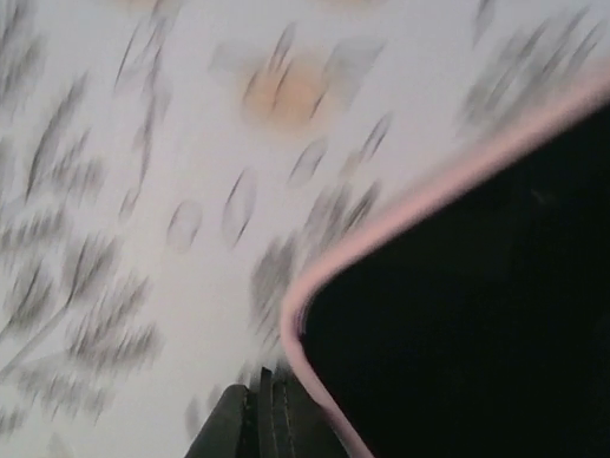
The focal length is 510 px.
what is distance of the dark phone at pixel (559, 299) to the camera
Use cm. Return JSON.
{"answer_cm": 8.3}
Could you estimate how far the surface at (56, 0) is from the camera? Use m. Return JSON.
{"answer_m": 0.090}
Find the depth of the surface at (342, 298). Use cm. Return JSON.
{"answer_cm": 9.0}
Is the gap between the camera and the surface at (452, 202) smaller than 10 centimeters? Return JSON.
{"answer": true}
